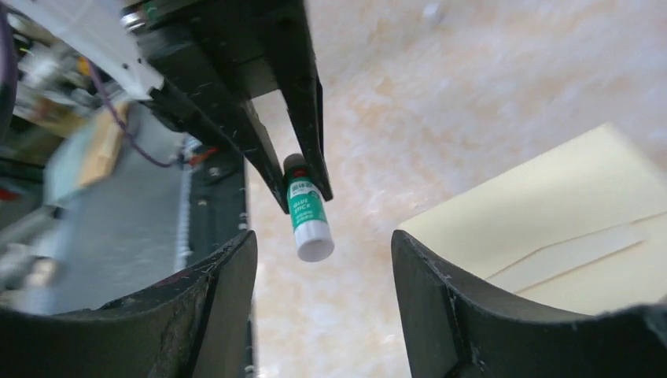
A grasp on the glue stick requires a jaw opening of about 2 centimeters.
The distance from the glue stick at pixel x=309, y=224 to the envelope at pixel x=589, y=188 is 27 centimeters.
